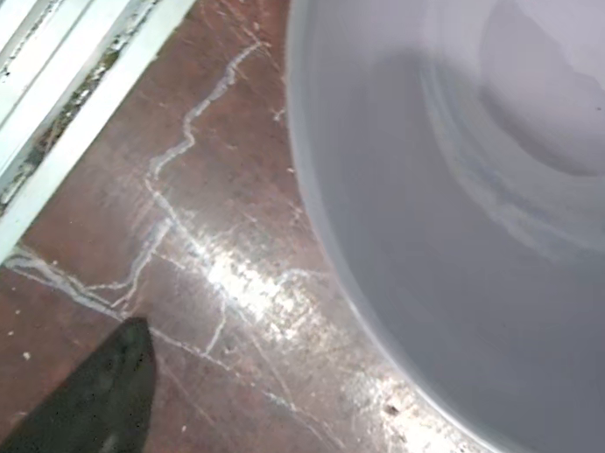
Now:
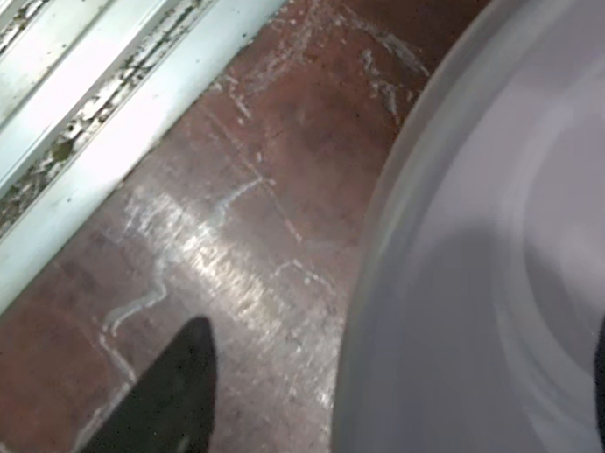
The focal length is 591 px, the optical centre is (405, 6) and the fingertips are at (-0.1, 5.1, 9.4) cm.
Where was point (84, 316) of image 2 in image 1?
[133, 166]
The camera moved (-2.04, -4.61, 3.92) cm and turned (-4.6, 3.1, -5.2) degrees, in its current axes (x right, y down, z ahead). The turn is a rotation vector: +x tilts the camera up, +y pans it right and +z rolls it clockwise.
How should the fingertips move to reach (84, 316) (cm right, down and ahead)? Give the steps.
Same point in image 1: (133, 166)
Lens distortion: small
Without the rotation = (133, 166) rotated by (4.6, -3.1, 5.2) degrees = (87, 93)
Shift in y = 93 − 316 = -223 px
Pixels from centre = 93 − 6 = 87 px
Depth = (focal length × move down − pixels from centre × move ahead) ÷ shift = (591 × (-4.61) − 87 × 3.92) ÷ (-223) = (-2724.51 − 341.04) ÷ (-223) = -3065.55 ÷ (-223) = 13.7 cm
Right of the camera ≈ -7.5 cm
Down from the camera ≈ 6.7 cm
Offset = (right, down, depth) − fingertips = (-7.5, 6.7, 13.7) − (-0.1, 5.1, 9.4) = (-7.4, 1.6, 4.3) cm
Between the fingers? no
